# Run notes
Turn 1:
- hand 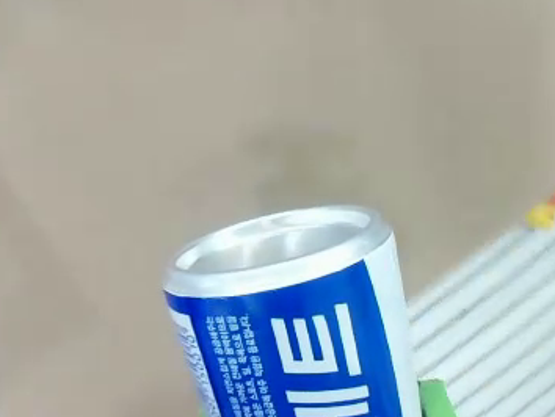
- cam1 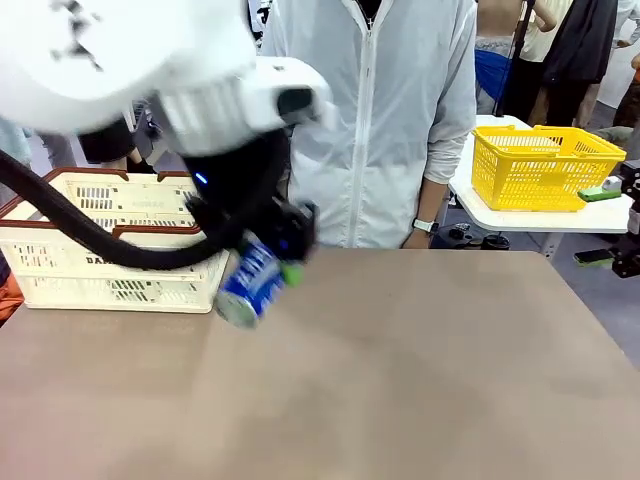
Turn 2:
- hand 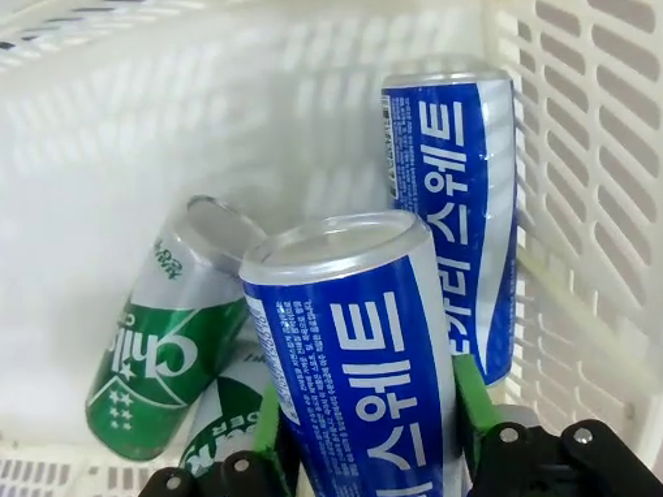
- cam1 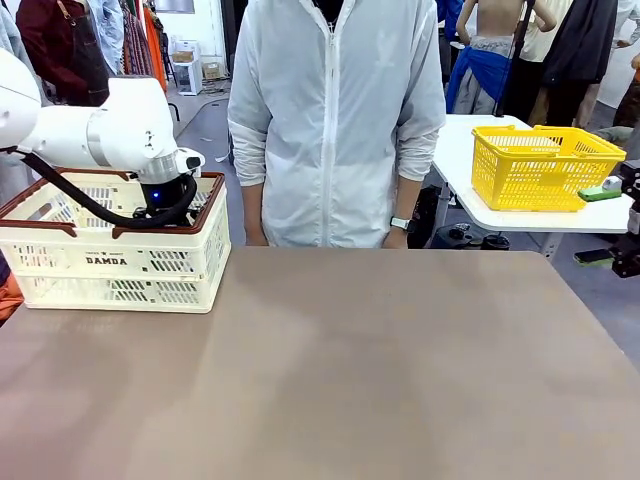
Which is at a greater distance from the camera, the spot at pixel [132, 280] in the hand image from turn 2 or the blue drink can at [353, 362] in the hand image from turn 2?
Between the spot at pixel [132, 280] in the hand image from turn 2 and the blue drink can at [353, 362] in the hand image from turn 2, the one lying at greater depth is the spot at pixel [132, 280] in the hand image from turn 2.
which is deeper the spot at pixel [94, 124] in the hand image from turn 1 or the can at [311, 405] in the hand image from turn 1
Of the spot at pixel [94, 124] in the hand image from turn 1 and the can at [311, 405] in the hand image from turn 1, the camera is farther from the spot at pixel [94, 124] in the hand image from turn 1.
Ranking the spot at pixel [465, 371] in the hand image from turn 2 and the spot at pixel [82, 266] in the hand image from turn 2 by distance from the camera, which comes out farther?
When the spot at pixel [465, 371] in the hand image from turn 2 and the spot at pixel [82, 266] in the hand image from turn 2 are compared by camera distance, the farther is the spot at pixel [82, 266] in the hand image from turn 2.
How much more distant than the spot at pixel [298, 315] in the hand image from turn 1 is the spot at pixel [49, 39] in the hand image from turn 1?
Relative to the camera, the spot at pixel [49, 39] in the hand image from turn 1 is deeper than the spot at pixel [298, 315] in the hand image from turn 1 by 35.2 cm.
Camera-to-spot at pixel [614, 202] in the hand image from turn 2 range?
The camera depth at the spot at pixel [614, 202] in the hand image from turn 2 is 11.6 cm.
